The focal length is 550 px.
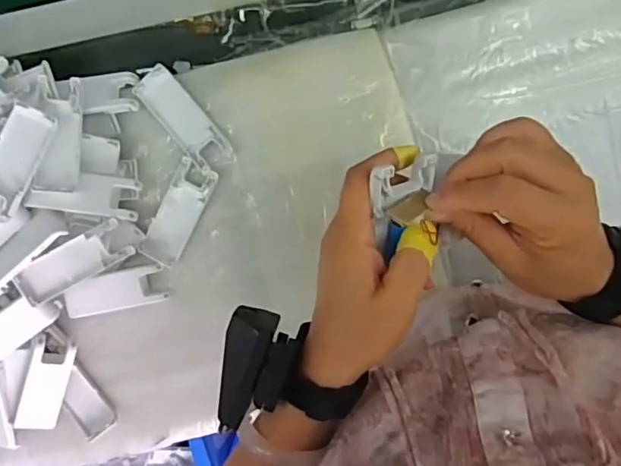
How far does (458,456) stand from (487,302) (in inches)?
7.93

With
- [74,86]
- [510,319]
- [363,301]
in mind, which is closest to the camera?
[363,301]

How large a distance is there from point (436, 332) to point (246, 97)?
10.82 inches

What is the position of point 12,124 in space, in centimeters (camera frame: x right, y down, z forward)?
(-26.5, -9.6, 48.7)

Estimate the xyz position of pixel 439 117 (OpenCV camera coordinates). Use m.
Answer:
(0.123, -0.110, 0.523)

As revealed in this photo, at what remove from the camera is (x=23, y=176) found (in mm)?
488

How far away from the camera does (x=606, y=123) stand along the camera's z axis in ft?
1.692

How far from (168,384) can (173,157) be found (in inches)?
9.13

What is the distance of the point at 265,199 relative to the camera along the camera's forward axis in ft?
1.733

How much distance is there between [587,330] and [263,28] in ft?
1.253

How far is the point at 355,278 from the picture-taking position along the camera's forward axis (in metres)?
0.311

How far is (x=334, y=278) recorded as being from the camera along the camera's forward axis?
324 millimetres

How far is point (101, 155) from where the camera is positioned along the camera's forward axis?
508 millimetres

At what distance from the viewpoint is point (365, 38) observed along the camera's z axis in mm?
510

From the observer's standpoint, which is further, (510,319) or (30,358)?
(30,358)

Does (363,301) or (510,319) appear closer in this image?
(363,301)

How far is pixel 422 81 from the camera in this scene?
1.695 feet

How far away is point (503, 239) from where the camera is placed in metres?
0.310

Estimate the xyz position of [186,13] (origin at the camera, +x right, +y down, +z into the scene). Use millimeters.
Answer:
(-118, -209, 521)

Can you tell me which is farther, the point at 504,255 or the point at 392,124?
the point at 392,124

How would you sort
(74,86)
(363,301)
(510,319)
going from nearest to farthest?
1. (363,301)
2. (510,319)
3. (74,86)

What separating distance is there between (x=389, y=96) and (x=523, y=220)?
259 mm

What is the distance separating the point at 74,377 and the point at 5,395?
6.4cm
